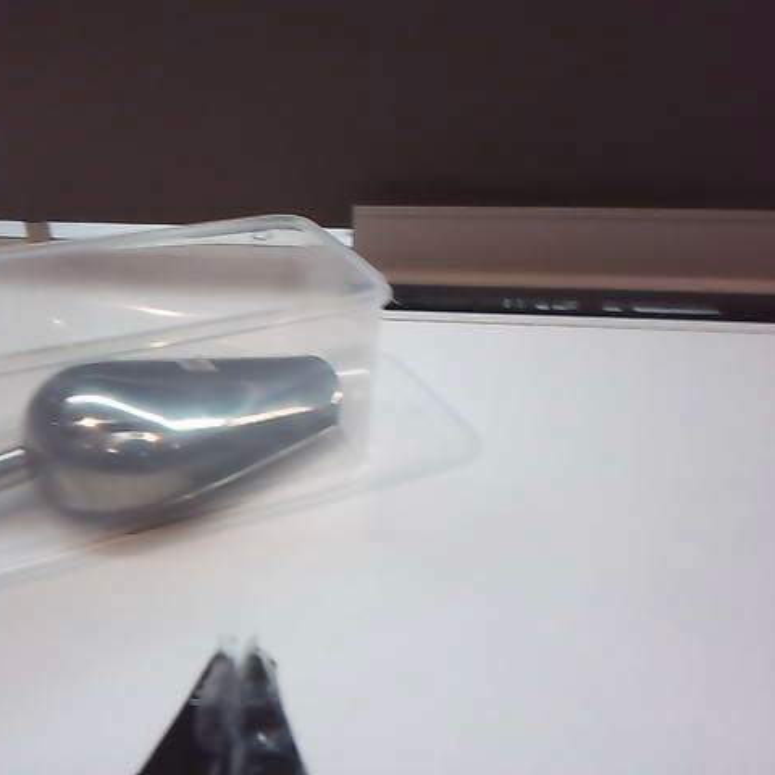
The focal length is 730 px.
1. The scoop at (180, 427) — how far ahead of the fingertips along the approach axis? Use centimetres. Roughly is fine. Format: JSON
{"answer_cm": 23}
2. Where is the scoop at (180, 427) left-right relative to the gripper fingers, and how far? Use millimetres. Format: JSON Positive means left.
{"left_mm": 55}
